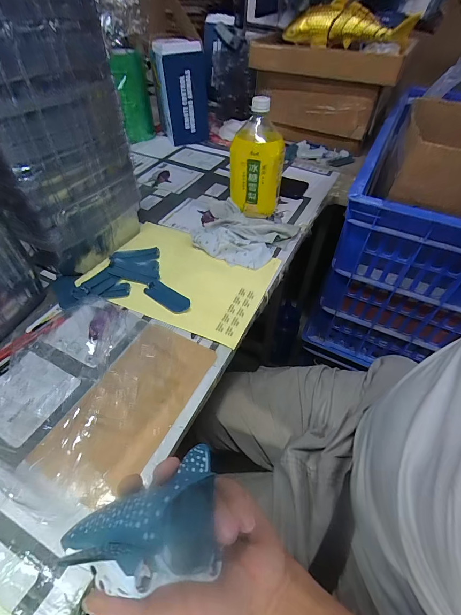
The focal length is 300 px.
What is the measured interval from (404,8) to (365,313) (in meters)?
0.923

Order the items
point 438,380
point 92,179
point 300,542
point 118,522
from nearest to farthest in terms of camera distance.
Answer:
point 118,522 < point 438,380 < point 300,542 < point 92,179

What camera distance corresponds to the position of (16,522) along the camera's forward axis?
0.268 metres

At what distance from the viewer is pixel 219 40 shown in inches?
35.81

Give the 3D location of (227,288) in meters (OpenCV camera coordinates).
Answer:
(-0.006, -0.031, 0.483)

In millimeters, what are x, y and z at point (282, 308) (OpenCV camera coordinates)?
(189, 5, 1091)

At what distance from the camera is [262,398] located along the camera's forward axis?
52.6 centimetres

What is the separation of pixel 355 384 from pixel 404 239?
0.871 ft

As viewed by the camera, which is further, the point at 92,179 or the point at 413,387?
the point at 92,179

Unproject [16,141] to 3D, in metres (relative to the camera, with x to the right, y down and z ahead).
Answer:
(-0.243, -0.188, 0.339)

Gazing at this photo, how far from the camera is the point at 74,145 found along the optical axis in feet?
1.278

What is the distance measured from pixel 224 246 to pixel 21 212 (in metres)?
0.297

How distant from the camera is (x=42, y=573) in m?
0.246

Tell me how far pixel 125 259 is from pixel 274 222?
30.3 centimetres

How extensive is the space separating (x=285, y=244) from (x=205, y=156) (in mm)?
434

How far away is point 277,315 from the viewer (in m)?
1.094

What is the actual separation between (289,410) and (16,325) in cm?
44.1

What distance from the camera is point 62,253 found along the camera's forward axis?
17.65 inches

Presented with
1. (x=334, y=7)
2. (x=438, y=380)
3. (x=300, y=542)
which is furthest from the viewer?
(x=334, y=7)

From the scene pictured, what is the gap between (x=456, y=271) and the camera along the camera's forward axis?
51.9 cm

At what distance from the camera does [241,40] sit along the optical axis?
0.912 meters

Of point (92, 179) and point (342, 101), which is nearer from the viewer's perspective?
point (92, 179)

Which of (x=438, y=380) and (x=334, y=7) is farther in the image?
(x=334, y=7)
